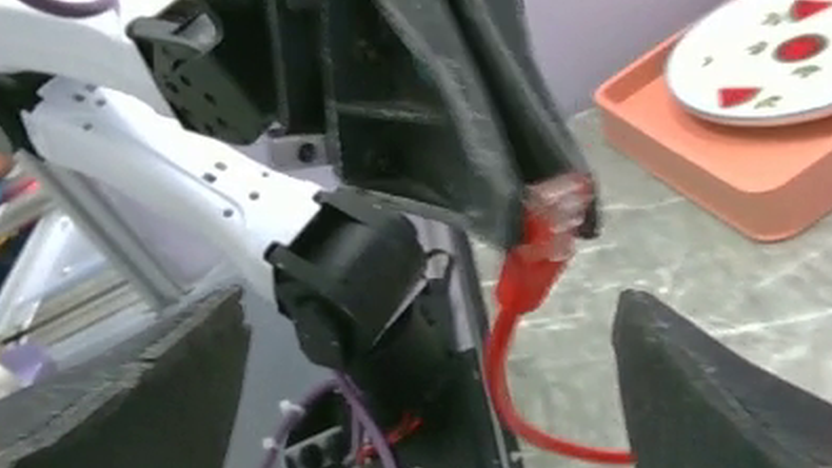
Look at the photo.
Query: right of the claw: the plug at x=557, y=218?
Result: yep
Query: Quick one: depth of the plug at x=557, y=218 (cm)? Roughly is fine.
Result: 17 centimetres
